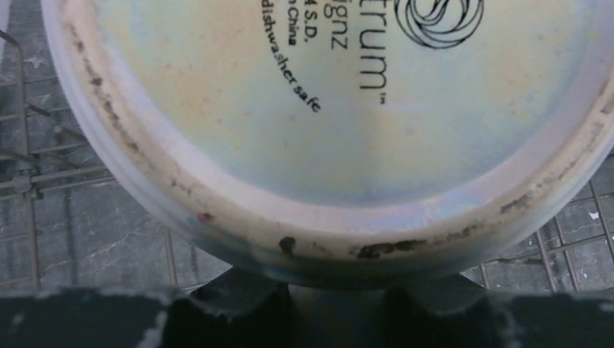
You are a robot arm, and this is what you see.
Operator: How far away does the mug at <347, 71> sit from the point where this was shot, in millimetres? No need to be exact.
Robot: 65 mm.
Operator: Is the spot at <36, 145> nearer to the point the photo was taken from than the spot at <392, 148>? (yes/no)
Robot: No.
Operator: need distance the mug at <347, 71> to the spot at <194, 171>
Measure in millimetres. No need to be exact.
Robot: 28 mm.
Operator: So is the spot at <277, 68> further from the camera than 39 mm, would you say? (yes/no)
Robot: Yes.
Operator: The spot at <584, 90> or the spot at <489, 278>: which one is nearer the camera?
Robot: The spot at <584, 90>.
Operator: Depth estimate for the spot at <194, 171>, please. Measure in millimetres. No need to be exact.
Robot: 64 mm.
